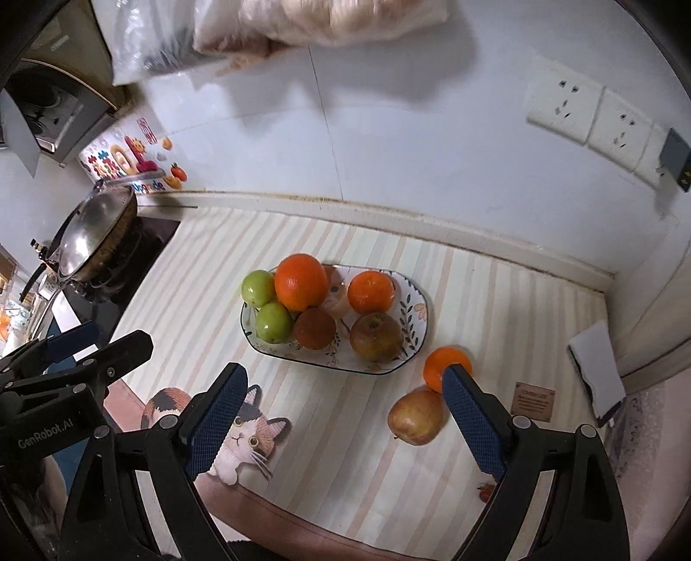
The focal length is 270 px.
Prompt: Depth reading at the point at (198, 112)?
Response: ~0.357 m

Prompt: What's the range from the camera to the point at (165, 237)?
Response: ~0.586 m

Prompt: Which of the point at (372, 297) and the point at (242, 146) is at the front, depth-wise?
Response: the point at (372, 297)

Prompt: How far is the point at (334, 113) from where the picture was taken?
Response: ~0.311 m

Prompt: Camera distance of the point at (311, 508)?
Response: ~0.264 m

Prompt: If you stretched a string from the point at (365, 283) straight to the point at (242, 146), how long would it be?
Response: ~0.342 m

Prompt: Kindly provide the distance between the point at (311, 508) and the point at (372, 297).
Response: ~0.300 m

